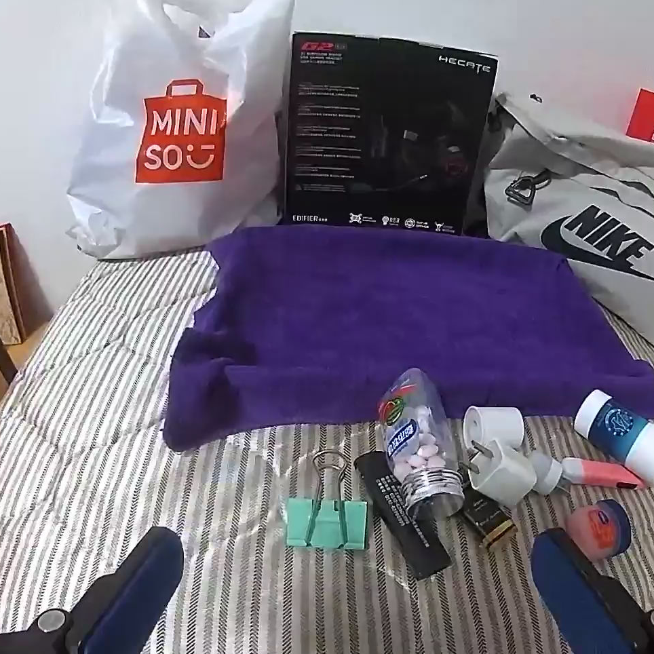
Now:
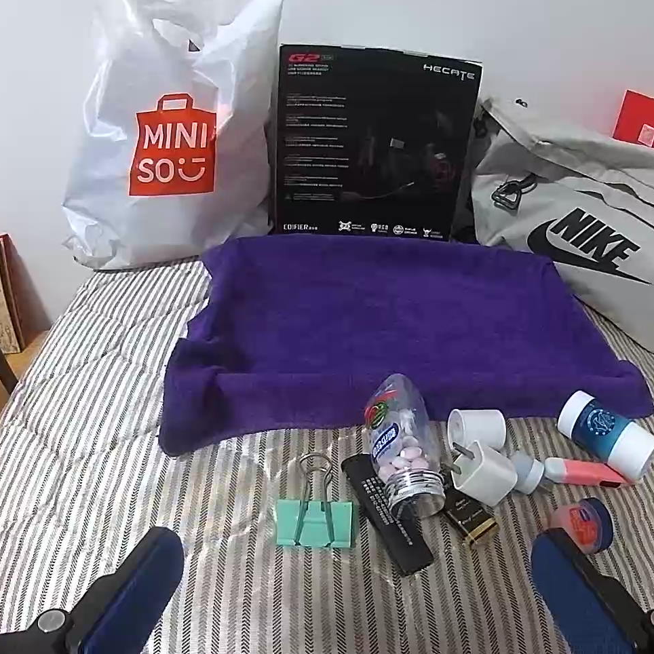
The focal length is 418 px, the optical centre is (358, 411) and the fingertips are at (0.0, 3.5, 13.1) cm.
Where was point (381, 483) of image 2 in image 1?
[397, 482]
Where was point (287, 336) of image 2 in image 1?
[296, 329]
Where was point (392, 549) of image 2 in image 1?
[407, 551]
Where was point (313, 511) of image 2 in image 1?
[325, 510]
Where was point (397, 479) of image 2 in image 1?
[414, 479]
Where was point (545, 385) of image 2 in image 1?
[561, 383]
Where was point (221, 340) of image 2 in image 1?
[229, 331]
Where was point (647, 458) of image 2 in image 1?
out of view
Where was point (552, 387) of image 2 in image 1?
[568, 385]
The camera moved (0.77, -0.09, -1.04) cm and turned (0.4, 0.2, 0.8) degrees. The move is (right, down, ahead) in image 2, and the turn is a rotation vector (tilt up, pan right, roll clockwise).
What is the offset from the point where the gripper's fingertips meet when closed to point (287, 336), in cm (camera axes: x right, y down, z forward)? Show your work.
Same point in image 1: (296, 329)
Lens distortion: small
With the camera's turn undone = (296, 329) rotated by (-0.4, -0.2, -0.8) degrees = (293, 333)
Shift in x = 293 - 287 = 6 px, too small to triangulate
Depth: about 33.2 cm
Right of the camera: about -5.8 cm
Down from the camera: about -6.1 cm
Offset = (right, down, depth) - fingertips = (-5.8, -6.1, 33.2) - (0.0, 3.5, 13.1) = (-5.8, -9.6, 20.1) cm
Between the fingers? no
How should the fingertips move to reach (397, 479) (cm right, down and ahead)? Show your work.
Same point in image 1: (414, 479)
Lens distortion: small
With the camera's turn undone = (414, 479) rotated by (-0.4, -0.2, -0.8) degrees = (414, 481)
Shift in x = 414 - 397 = 17 px
Pixels from centre = 414 - 358 = 56 px
Depth = (focal length * move right - pixels from centre * move ahead) / shift = (418 * 0.77 - 56 * (-1.04)) / 17 = (321.86 - (-58.24)) / 17 = 380.1 / 17 = 22.4 cm
Right of the camera = (x - centre x) * depth / focal length = (397 - 358) * 22.4 / 418 = 2.1 cm
Down from the camera = (y - centre y) * depth / focal length = (479 - 411) * 22.4 / 418 = 3.6 cm
Offset = (right, down, depth) - fingertips = (2.1, 3.6, 22.4) - (0.0, 3.5, 13.1) = (2.1, 0.1, 9.3) cm
Between the fingers? no
